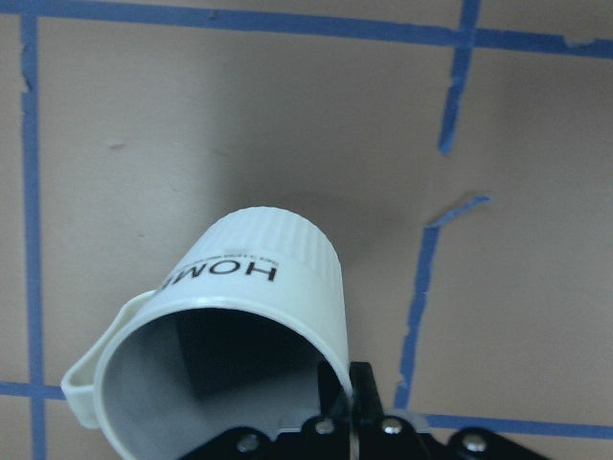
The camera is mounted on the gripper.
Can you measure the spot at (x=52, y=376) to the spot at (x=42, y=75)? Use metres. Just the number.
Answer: 0.19
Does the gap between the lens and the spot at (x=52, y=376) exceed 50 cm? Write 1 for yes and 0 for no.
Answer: 0
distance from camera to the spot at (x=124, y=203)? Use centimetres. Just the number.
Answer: 26
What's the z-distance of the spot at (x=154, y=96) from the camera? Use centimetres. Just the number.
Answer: 25
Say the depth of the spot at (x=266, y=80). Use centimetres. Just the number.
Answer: 25
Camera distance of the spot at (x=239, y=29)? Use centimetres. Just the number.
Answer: 24
